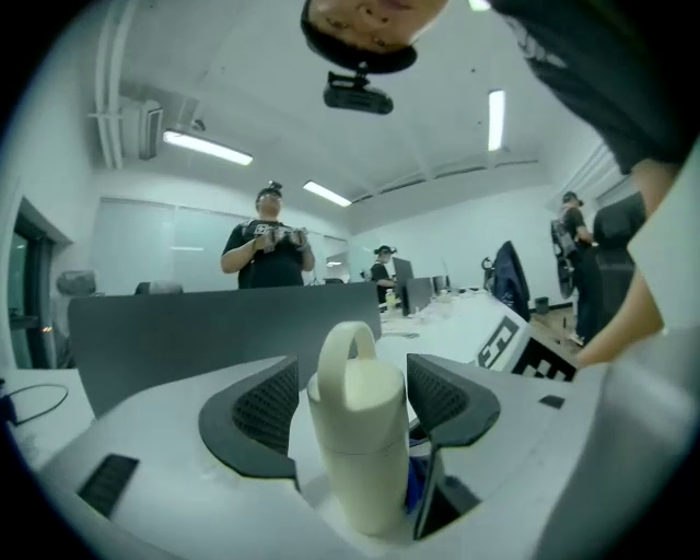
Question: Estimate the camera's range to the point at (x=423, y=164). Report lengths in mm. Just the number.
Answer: 2762

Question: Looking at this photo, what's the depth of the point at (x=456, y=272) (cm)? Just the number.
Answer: 308.2

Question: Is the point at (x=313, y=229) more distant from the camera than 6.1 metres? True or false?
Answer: False

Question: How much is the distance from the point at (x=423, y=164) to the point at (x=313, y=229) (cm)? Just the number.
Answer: 266.5

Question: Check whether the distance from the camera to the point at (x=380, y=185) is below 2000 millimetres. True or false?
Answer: False

